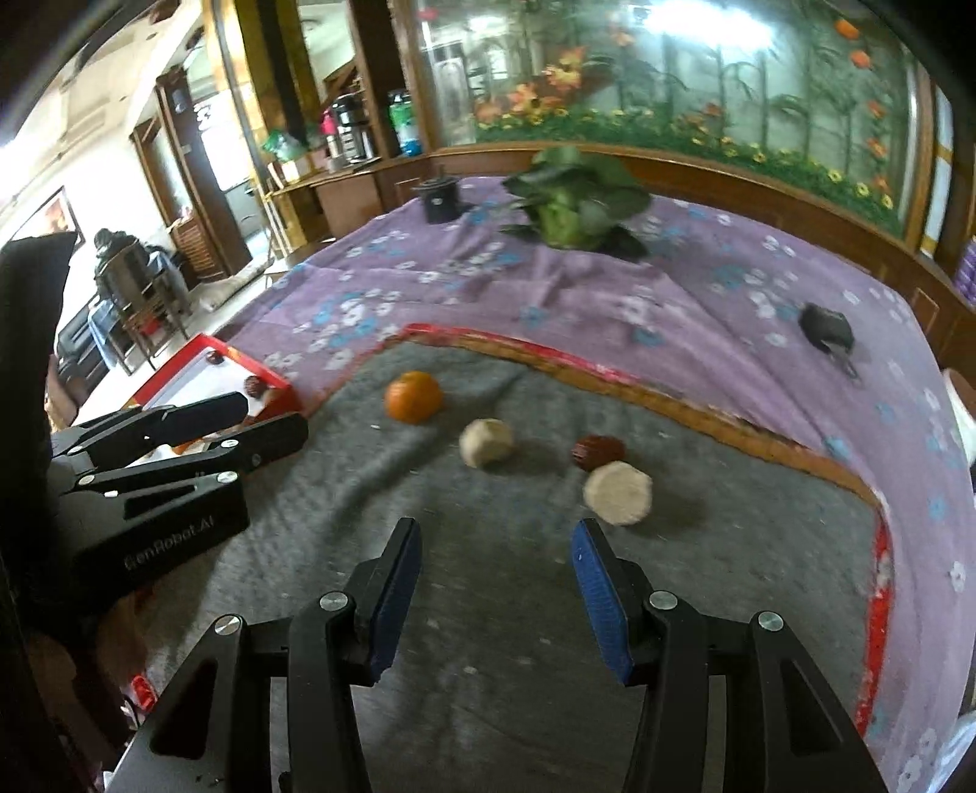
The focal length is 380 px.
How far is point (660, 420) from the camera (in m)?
0.203
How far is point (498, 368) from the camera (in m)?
0.246
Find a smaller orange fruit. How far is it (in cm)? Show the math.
Position in the image: (415, 398)
Endpoints: (385, 397), (442, 397)
Apparent size = 442 - 385 = 57 px
Real size: about 3.5 cm
Distance = focal length * real size / apparent size = 380 * 3.5 / 57 = 23.3 cm
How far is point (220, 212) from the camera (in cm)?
237.3
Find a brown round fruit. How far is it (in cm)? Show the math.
Position in the image: (595, 450)
Endpoints: (573, 459), (622, 441)
Apparent size = sqrt((622 - 573)^2 + (459 - 441)^2) = 52 px
Real size: about 2.7 cm
Distance = focal length * real size / apparent size = 380 * 2.7 / 52 = 19.7 cm
